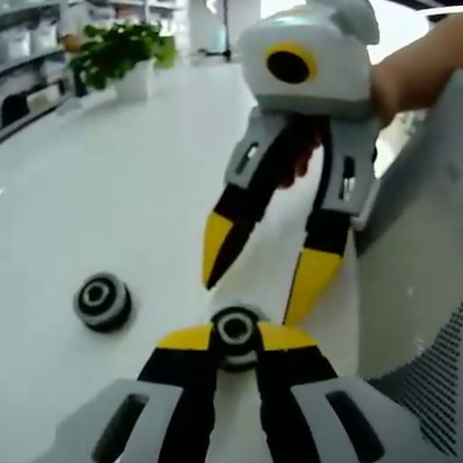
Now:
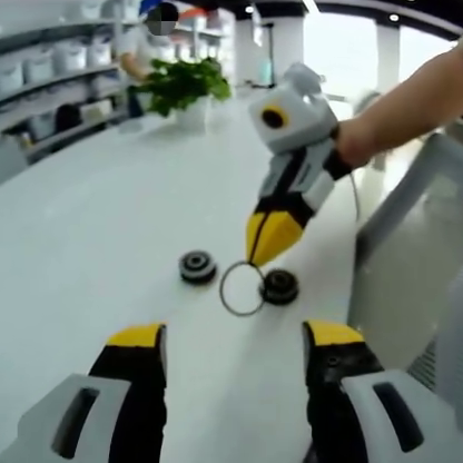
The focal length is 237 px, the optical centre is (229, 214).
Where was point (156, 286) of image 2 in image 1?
[54, 332]
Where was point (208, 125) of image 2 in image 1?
[151, 93]
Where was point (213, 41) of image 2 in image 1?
[165, 14]
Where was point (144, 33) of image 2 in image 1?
[86, 9]
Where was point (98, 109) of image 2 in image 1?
[45, 96]
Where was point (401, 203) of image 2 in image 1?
[420, 171]
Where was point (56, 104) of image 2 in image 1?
[2, 96]
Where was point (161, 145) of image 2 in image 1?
[95, 121]
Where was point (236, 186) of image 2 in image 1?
[173, 159]
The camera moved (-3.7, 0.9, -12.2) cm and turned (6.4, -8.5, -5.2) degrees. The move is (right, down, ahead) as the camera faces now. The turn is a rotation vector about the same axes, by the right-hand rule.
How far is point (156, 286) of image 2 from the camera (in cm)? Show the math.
In image 1: (54, 332)
Lens distortion: too large to triangulate
Estimated depth ≈ 25.7 cm
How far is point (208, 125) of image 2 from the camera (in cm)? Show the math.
In image 1: (151, 93)
Lens distortion: too large to triangulate
Estimated depth ≈ 90.7 cm
